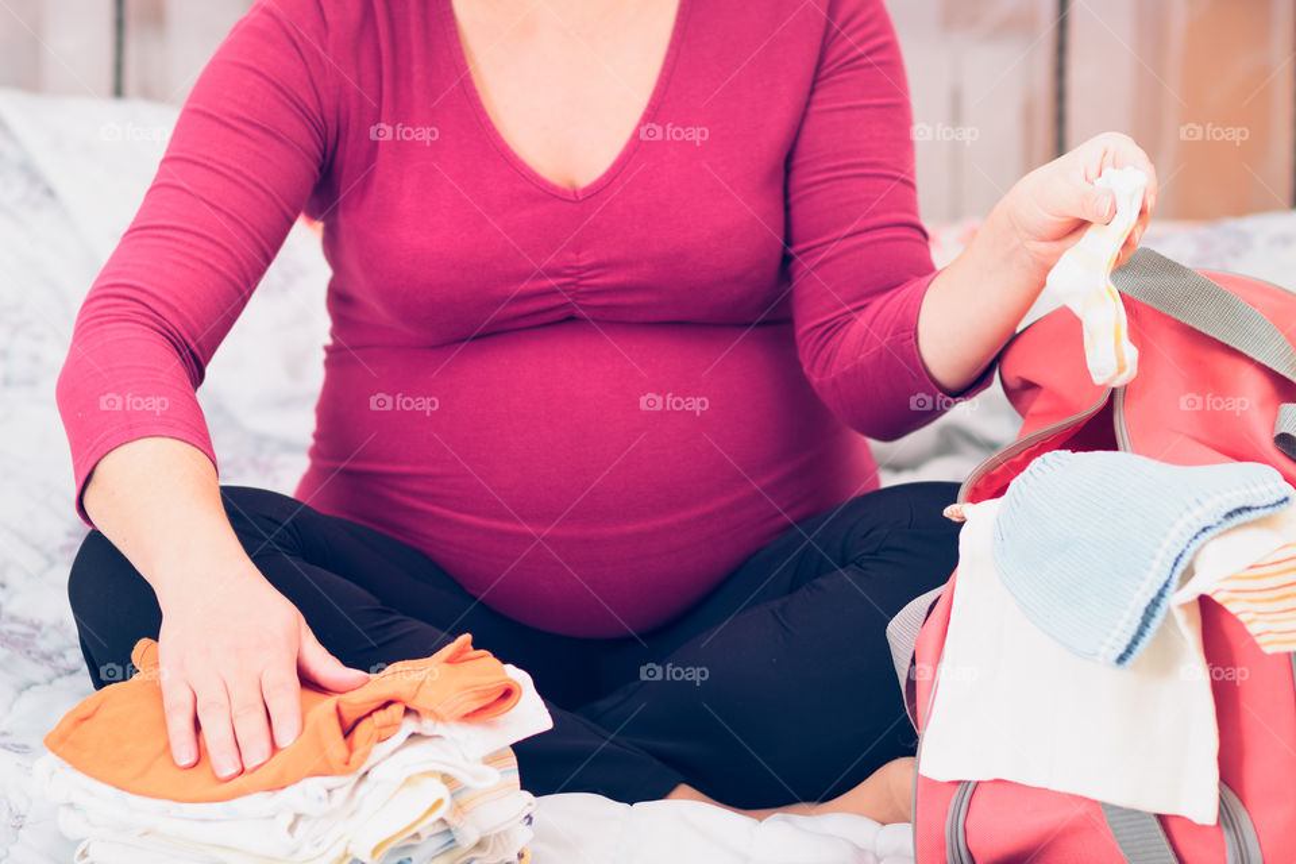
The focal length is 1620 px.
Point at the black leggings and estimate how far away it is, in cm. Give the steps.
Location: (614, 699)
Opposite edges: (68, 591), (891, 672)
Size in the image = √((891 − 68)² + (672 − 591)²) = 827 px
Physical size ≈ 57.0 cm
Depth = focal length × physical size ÷ size in the image = 1620 × 57.0 ÷ 827 = 111.7 cm
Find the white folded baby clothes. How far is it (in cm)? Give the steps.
Location: (1069, 701)
Opposite edges: (945, 641), (1218, 774)
Size in the image = √((1218 − 945)² + (774 − 641)²) = 304 px
Physical size ≈ 16.3 cm
Depth = focal length × physical size ÷ size in the image = 1620 × 16.3 ÷ 304 = 86.9 cm
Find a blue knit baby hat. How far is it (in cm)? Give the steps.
Location: (1115, 539)
Opposite edges: (1005, 585), (1277, 471)
Size in the image = √((1277 − 1005)² + (585 − 471)²) = 295 px
Physical size ≈ 15.2 cm
Depth = focal length × physical size ÷ size in the image = 1620 × 15.2 ÷ 295 = 83.5 cm
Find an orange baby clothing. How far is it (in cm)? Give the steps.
Location: (324, 735)
Opposite edges: (53, 751), (519, 690)
Size in the image = √((519 − 53)² + (751 − 690)²) = 470 px
Physical size ≈ 25.9 cm
Depth = focal length × physical size ÷ size in the image = 1620 × 25.9 ÷ 470 = 89.3 cm
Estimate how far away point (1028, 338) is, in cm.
106.9
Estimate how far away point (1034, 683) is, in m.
0.883
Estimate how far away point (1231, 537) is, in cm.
80.6
